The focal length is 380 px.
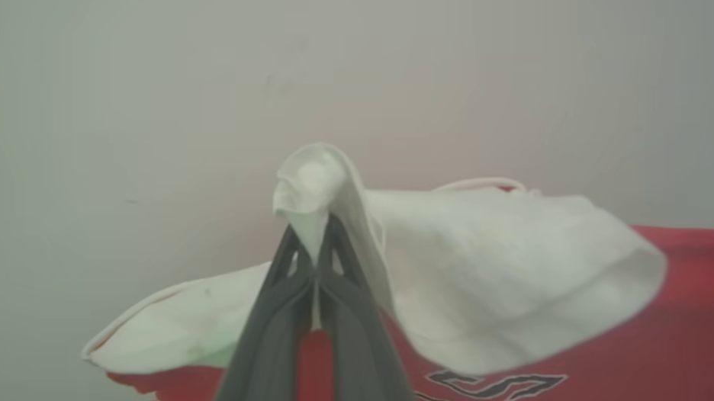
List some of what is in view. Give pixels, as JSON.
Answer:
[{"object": "bright red soft-fabric T-shirt", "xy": [700, 319]}]

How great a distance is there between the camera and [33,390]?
0.35 m

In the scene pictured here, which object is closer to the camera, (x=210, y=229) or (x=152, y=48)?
(x=152, y=48)

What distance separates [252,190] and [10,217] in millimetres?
203

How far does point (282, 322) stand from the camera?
0.233 ft

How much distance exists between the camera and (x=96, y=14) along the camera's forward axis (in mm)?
234

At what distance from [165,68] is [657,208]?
0.46m

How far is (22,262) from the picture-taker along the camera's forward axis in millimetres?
302

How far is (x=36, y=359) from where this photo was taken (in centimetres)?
34.3

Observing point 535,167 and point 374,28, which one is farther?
point 535,167

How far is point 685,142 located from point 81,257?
0.55m

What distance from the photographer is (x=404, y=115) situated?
0.29m

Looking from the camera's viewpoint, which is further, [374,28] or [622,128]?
[622,128]

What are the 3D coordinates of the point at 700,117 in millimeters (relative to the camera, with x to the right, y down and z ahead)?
(303, -74, 338)

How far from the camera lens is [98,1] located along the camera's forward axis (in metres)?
0.23

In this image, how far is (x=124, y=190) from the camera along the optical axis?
28.7 cm

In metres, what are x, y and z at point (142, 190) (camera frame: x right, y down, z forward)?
(-0.174, -0.009, 0.289)

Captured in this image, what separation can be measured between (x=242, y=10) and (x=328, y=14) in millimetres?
59
